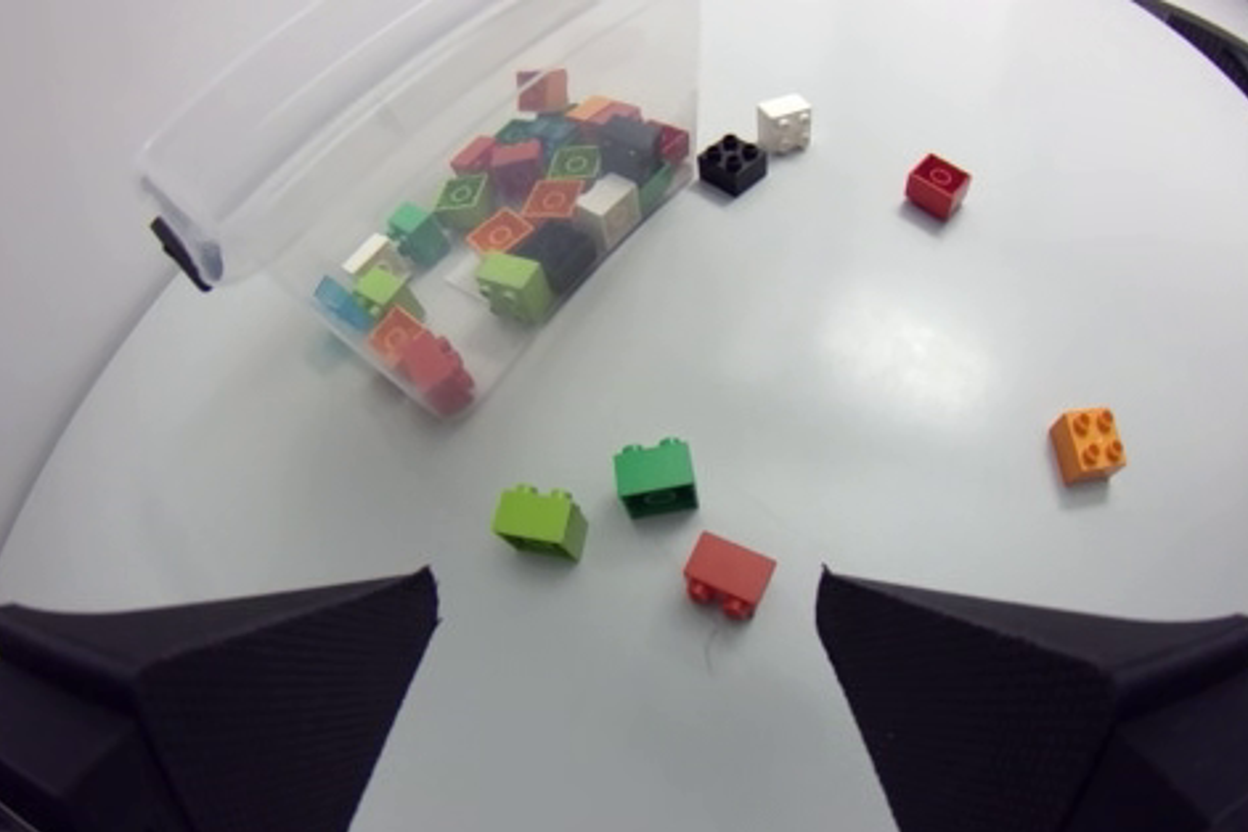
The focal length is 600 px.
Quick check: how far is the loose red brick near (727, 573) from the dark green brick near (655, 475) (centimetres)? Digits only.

5

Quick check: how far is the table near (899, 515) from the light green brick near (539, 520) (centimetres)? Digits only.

16

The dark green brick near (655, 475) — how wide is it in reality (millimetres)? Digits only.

32

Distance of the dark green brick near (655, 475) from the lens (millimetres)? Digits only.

244

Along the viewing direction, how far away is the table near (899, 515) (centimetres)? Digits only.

25

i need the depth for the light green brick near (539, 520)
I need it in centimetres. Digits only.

24

